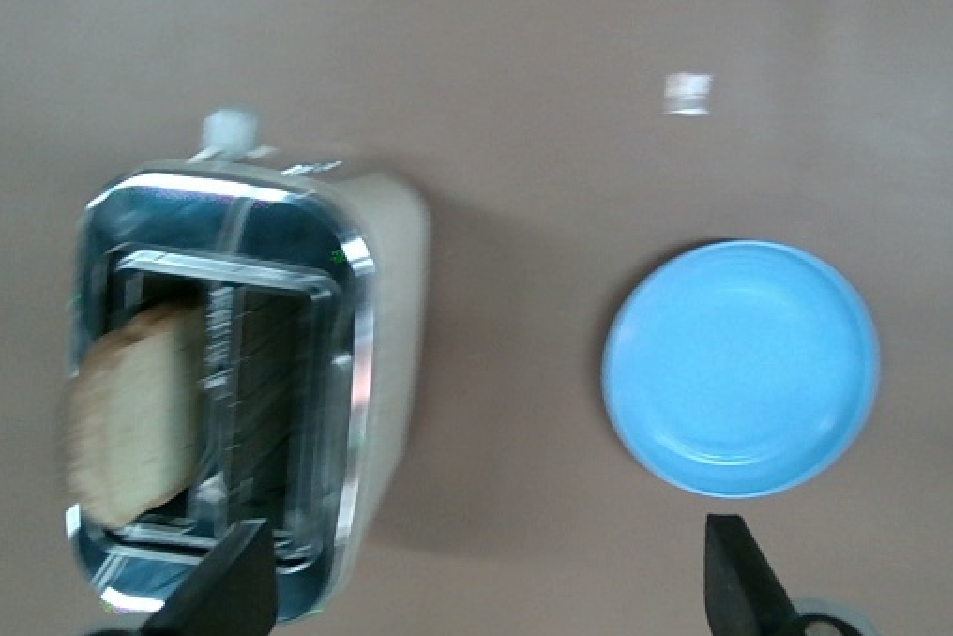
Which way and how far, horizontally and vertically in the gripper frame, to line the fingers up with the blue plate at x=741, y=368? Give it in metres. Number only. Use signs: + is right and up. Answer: 0.163, -0.055
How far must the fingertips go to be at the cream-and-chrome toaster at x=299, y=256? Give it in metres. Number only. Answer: 0.229
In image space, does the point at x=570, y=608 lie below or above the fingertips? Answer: below
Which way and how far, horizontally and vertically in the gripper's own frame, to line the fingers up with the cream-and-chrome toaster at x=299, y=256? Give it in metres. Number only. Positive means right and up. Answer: -0.108, 0.047
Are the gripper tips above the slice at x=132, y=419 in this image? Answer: no
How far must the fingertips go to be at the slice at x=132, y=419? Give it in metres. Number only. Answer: 0.262
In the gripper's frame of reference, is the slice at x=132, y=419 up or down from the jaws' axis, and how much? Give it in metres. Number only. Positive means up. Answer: -0.031
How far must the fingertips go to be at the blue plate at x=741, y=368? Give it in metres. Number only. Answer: 0.421
